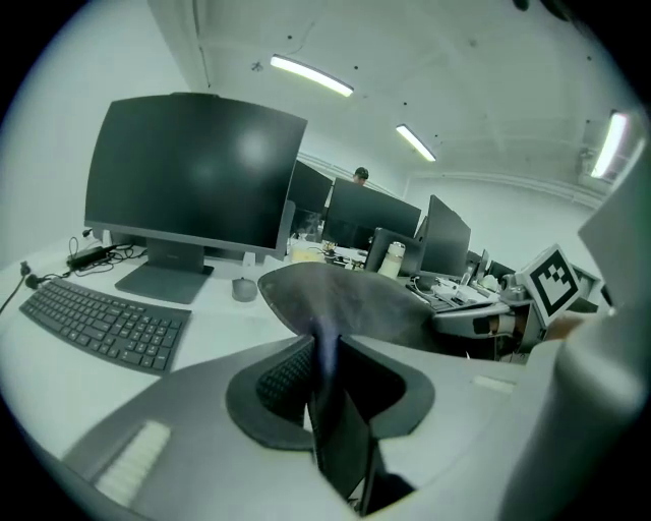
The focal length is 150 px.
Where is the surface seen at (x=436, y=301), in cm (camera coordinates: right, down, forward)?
(51.3, 19.5, 59.6)

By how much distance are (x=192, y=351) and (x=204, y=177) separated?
30.9cm

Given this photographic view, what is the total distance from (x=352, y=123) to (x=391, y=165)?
1.431 meters

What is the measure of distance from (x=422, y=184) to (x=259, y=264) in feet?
14.755

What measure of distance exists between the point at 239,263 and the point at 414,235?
3.387ft

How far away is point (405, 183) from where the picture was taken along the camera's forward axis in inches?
146.83

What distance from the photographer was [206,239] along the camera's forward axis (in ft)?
0.882

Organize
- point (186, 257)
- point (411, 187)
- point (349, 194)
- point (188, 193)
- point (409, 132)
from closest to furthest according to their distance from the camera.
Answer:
point (188, 193)
point (186, 257)
point (349, 194)
point (409, 132)
point (411, 187)

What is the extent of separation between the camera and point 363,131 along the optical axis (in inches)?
115.25

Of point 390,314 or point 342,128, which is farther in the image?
point 342,128

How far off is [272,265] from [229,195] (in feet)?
0.614

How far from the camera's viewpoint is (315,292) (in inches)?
5.39

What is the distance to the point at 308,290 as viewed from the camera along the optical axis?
0.138 metres

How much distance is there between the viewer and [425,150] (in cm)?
224.4

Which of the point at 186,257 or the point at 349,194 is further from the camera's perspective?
the point at 349,194

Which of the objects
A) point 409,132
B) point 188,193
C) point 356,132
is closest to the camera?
point 188,193

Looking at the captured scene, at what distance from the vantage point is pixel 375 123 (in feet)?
8.998

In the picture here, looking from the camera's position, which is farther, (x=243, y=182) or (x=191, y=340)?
(x=243, y=182)

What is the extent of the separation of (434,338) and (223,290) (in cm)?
42.6

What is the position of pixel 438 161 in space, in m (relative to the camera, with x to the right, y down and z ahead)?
(2.787, -2.396, 2.837)

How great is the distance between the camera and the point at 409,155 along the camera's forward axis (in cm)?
319.0

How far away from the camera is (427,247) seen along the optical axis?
0.528 meters

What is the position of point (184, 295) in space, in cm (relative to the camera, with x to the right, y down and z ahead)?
(-29.8, 7.8, 25.5)
